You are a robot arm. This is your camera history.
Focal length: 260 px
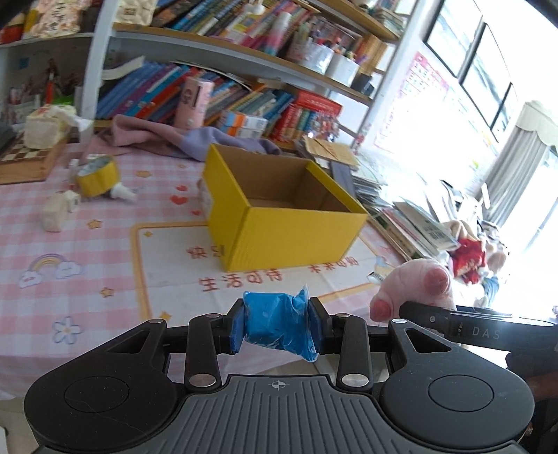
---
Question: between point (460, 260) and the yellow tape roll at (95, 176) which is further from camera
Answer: point (460, 260)

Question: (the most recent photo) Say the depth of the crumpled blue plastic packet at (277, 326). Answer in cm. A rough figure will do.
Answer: 13 centimetres

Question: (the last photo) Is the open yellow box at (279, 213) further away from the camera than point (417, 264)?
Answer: yes

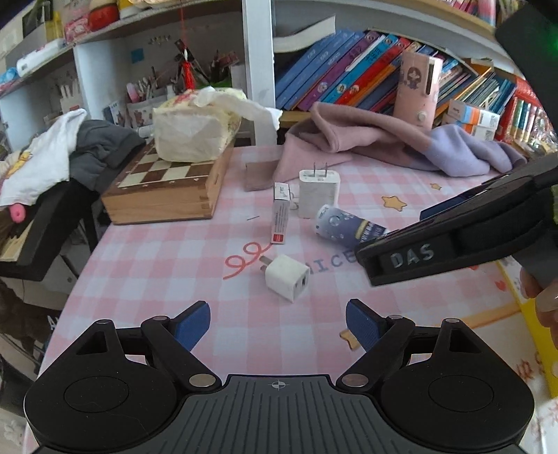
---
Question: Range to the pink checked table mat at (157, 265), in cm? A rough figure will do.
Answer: 25 centimetres

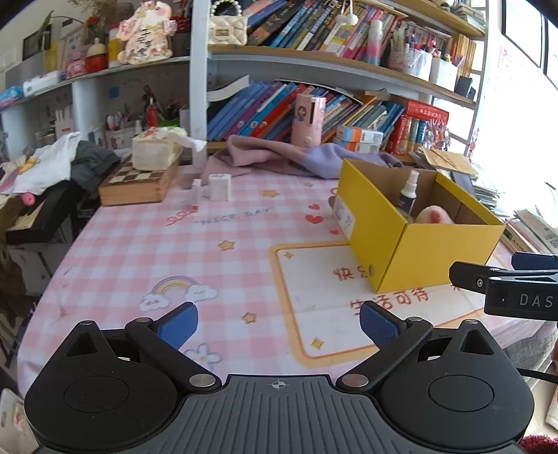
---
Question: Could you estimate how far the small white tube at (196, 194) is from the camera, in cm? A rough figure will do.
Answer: 46 centimetres

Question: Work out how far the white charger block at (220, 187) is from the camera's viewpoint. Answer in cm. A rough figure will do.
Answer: 50 centimetres

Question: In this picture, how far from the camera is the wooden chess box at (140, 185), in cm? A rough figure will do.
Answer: 47 centimetres

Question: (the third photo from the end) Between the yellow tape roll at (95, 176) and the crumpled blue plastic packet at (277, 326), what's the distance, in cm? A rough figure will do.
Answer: 41 centimetres

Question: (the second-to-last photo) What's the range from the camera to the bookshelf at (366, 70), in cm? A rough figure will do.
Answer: 42 centimetres

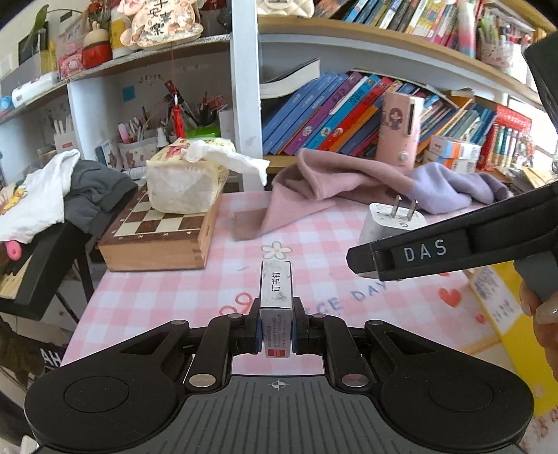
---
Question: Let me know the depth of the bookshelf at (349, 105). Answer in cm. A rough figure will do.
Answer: 48 centimetres

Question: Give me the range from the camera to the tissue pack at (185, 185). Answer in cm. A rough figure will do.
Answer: 30 centimetres

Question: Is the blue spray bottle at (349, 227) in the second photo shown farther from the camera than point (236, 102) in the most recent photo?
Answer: no

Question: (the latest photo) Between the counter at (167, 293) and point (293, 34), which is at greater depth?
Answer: point (293, 34)

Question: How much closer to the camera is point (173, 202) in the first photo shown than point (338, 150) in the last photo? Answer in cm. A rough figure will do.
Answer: 7 centimetres

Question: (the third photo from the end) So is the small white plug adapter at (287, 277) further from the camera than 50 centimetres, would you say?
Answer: no

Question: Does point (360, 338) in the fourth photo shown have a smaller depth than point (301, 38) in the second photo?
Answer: yes

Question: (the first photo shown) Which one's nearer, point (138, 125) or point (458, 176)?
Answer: point (138, 125)

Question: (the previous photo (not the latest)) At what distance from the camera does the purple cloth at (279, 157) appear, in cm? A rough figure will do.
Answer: 63 centimetres

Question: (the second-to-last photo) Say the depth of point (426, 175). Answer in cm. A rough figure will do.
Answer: 48 centimetres

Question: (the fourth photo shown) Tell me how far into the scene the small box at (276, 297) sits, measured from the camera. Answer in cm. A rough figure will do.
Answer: 11 centimetres

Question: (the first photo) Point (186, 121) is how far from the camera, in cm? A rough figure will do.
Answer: 64 centimetres

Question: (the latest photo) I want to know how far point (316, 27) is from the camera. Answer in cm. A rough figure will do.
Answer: 34 centimetres

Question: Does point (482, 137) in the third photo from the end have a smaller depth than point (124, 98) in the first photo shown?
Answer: yes

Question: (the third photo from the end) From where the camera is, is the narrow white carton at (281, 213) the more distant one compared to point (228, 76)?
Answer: no

